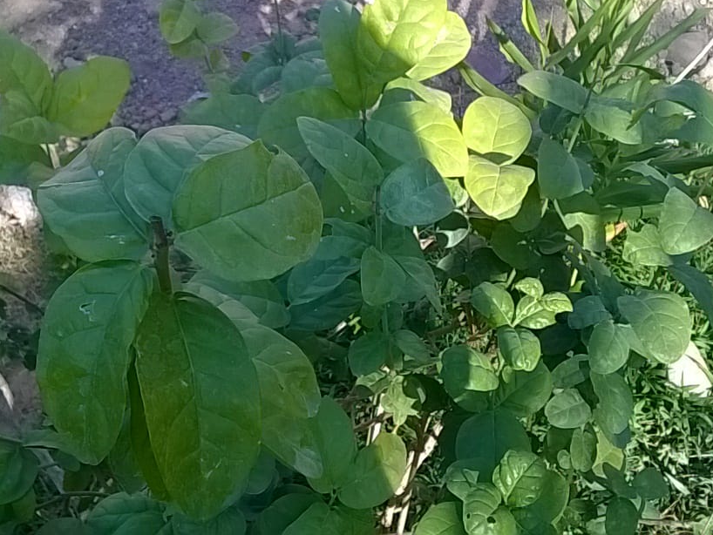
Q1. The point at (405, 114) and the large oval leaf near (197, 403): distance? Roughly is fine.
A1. 24 cm

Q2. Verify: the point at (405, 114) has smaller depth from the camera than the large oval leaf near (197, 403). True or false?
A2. false

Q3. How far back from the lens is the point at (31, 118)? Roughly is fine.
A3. 73 cm

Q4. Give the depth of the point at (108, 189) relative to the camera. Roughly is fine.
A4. 53 cm

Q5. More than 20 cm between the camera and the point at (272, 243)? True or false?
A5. true

